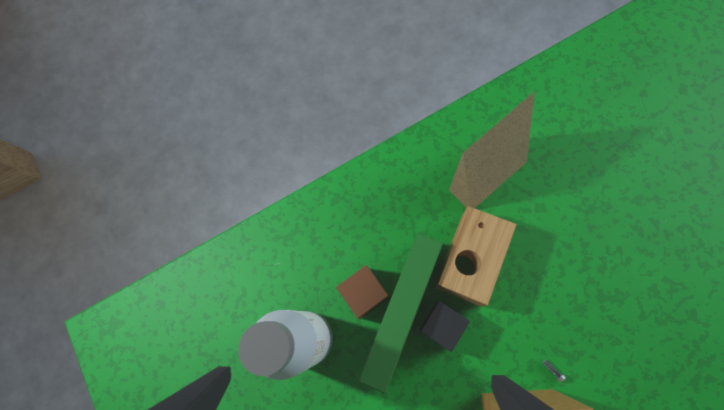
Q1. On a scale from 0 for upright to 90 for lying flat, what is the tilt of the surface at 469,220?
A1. 89 degrees.

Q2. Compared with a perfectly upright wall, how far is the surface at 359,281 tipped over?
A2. 90 degrees.

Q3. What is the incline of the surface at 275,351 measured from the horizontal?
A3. 0 degrees.

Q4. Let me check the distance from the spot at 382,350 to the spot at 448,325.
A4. 2 inches.

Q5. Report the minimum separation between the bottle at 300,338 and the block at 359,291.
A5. 1 inch.

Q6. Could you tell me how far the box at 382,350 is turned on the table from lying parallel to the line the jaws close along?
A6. 69 degrees.

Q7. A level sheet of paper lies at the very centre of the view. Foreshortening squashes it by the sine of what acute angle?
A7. 75 degrees.

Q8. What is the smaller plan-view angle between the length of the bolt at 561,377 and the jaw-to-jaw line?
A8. 45 degrees.

